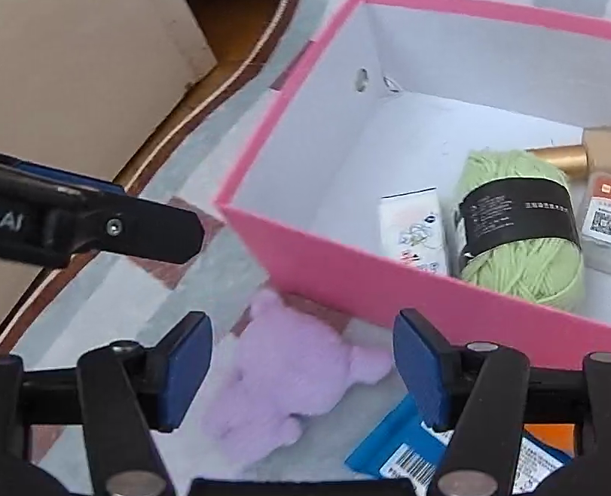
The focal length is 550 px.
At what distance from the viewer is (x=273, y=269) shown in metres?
0.370

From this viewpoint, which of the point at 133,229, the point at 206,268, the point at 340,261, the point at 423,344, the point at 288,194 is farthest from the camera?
the point at 206,268

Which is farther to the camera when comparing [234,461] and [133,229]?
[234,461]

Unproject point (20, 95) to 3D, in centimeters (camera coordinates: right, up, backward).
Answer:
(-23.2, 12.0, -40.2)

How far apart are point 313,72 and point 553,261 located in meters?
0.200

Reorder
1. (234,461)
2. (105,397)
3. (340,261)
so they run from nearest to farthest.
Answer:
(105,397), (340,261), (234,461)

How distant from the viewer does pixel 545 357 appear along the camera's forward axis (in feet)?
0.918

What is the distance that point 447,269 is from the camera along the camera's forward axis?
1.155 ft

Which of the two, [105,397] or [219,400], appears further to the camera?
[219,400]

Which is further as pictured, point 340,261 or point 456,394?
point 340,261

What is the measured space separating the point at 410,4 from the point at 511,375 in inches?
13.65

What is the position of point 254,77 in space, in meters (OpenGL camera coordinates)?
(-0.050, 0.166, -0.531)

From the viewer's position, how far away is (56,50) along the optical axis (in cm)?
41.1

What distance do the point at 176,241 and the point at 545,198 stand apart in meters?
0.214

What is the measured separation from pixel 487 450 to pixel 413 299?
8.97 inches

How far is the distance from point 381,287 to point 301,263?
2.09 inches

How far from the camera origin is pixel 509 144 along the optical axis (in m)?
0.408

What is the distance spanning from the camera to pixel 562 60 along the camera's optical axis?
0.347 meters

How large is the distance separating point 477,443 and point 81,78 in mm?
465

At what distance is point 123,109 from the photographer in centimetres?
49.1

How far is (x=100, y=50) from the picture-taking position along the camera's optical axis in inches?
17.54

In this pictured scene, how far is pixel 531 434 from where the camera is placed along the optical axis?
29.0cm

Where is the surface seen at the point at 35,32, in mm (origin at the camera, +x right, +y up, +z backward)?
(-217, 169, -389)
